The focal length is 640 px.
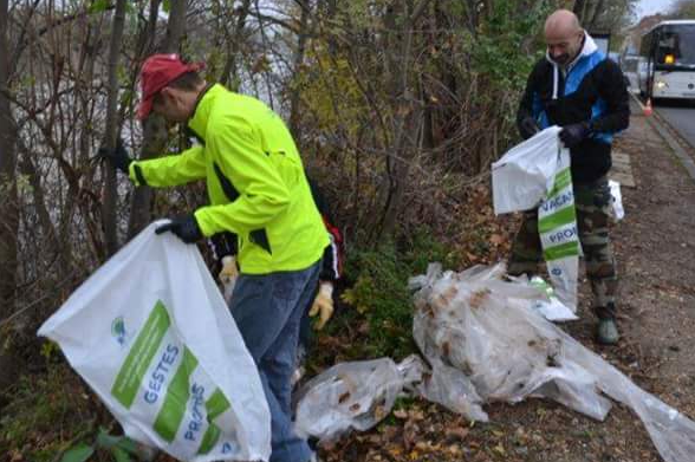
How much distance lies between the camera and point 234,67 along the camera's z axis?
3514mm

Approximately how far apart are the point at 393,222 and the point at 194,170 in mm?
1877

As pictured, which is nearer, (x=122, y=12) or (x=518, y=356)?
(x=122, y=12)

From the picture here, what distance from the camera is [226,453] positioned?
2.40 meters

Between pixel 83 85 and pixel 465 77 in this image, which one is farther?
pixel 465 77

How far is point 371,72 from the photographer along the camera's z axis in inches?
162

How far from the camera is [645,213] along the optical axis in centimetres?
637

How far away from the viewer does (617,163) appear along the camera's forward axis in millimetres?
8684

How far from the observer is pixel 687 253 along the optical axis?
5.23 metres

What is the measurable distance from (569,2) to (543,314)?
7.52 metres

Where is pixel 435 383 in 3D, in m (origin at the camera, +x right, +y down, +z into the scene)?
(0.43, 0.74, 3.13)

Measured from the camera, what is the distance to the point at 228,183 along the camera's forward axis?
7.70 feet

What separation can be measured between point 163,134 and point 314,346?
4.92 feet

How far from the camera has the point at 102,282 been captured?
224cm

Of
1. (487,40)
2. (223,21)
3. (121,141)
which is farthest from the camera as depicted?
(487,40)

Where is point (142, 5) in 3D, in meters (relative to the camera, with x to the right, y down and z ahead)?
(-0.94, -1.03, 2.92)

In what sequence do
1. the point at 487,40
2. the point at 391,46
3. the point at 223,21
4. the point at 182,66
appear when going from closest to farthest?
1. the point at 182,66
2. the point at 223,21
3. the point at 391,46
4. the point at 487,40

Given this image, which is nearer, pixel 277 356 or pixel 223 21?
pixel 277 356

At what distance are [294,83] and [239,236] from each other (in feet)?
5.42

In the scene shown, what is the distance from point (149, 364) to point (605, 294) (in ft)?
8.29

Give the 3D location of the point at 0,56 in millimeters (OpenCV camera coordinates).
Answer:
(-1551, -783, 2867)

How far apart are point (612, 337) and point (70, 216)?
2909 mm

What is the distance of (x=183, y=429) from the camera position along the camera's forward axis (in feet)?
7.65
